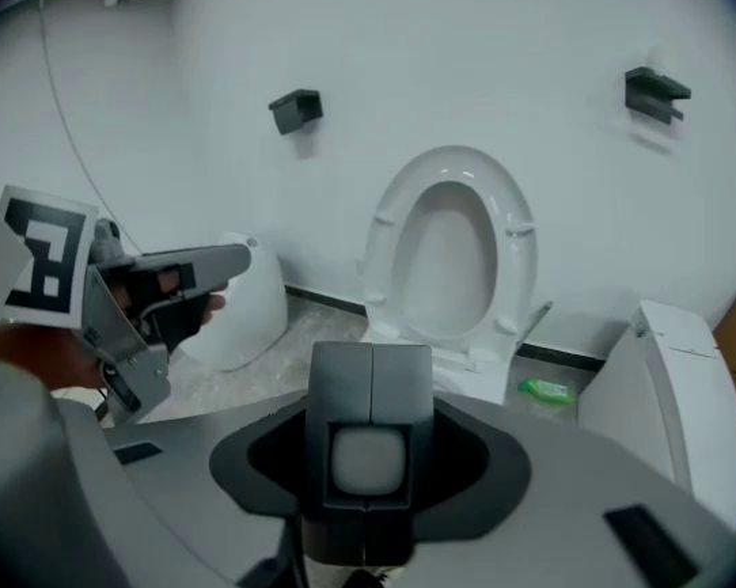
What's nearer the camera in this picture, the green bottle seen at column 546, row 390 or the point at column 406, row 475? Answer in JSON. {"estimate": "point at column 406, row 475"}
